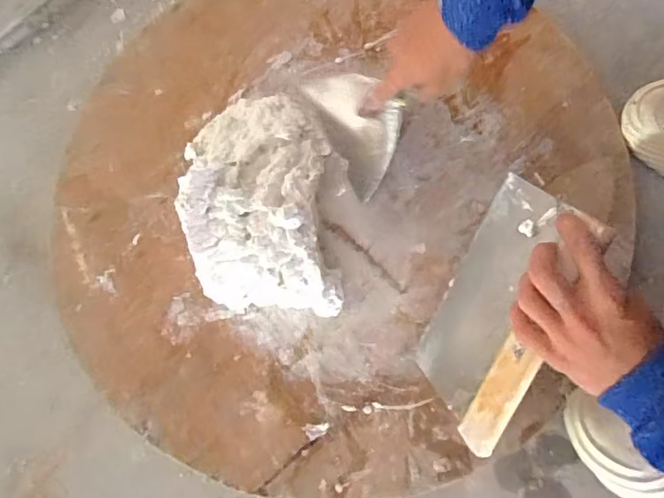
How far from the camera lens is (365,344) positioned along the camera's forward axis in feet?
1.629

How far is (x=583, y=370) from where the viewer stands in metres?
0.328

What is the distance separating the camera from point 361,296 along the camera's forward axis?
505 mm

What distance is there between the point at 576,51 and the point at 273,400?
490 millimetres

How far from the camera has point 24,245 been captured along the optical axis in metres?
0.589

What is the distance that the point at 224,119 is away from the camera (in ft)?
1.737

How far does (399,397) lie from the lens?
0.483 meters

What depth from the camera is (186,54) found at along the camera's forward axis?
580 millimetres

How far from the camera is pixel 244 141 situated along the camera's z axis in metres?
0.503

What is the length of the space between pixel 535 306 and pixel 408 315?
17.7 centimetres

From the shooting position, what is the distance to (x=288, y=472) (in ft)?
1.603

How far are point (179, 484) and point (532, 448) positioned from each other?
0.334 meters

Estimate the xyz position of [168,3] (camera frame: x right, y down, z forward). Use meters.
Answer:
(-0.198, -0.305, 0.629)

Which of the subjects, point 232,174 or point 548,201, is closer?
point 548,201

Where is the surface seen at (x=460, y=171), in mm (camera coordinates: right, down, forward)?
(137, -82, 513)

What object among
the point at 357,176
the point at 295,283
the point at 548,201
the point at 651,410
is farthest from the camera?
the point at 357,176

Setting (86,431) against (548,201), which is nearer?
(548,201)

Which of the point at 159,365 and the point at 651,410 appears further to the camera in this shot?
the point at 159,365

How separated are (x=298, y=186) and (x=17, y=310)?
323 millimetres

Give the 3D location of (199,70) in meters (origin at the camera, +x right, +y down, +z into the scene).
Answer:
(-0.146, -0.203, 0.577)

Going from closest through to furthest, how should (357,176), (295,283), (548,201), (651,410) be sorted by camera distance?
(651,410) → (548,201) → (295,283) → (357,176)

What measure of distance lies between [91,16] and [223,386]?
469 millimetres

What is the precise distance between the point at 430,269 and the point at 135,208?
31.3cm
